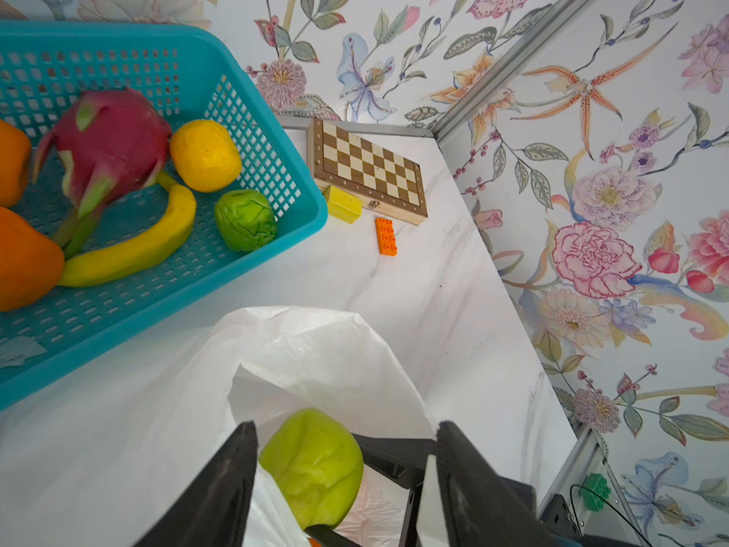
Q: Taking rightward in the camera view as positive, is the sideways position of the yellow banana minus that of the gripper positive or negative?
[A] positive
[B] negative
A: B
Q: Suppose the robot spins its wrist half a turn around the camera's viewing axis. Would the green fruit seen at [310, 456] then appear right or left of the yellow banana?
[A] left
[B] right
A: A
Q: Scanning sideways across the image, starting from which edge, right or left, would the teal basket seen at [15, 71] turn up later?
[A] right
[B] left
A: A
Q: To reach the yellow round fruit seen at [203, 151] from the image centre, should the gripper move towards or away from the image's left edge?
[A] towards
[B] away from
A: A
Q: With sorted(objs, key=lambda o: -o.x), would the yellow round fruit seen at [203, 151] appear after or before a detection at the image's centre column?
[A] after
[B] before
A: A
